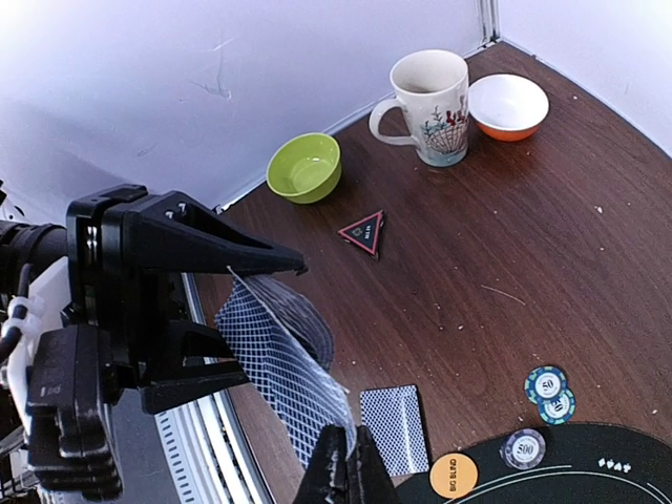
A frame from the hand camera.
**Estimate how far from the lens the point at x=350, y=320 is. [inches] Digits only.**
16.5

**Next: the point at x=379, y=336 or the point at x=524, y=25, which is closer to the camera?**
point at x=379, y=336

**Estimate the distance from the camera to the point at x=613, y=45. [inches] Digits only.**
14.0

**What's the camera depth reading for the point at x=401, y=77 in inches? Digits only.**
15.7

**Taking the point at x=50, y=256 as the closer one, how much farther is the point at x=355, y=105 in inches? Digits only.**
19.8

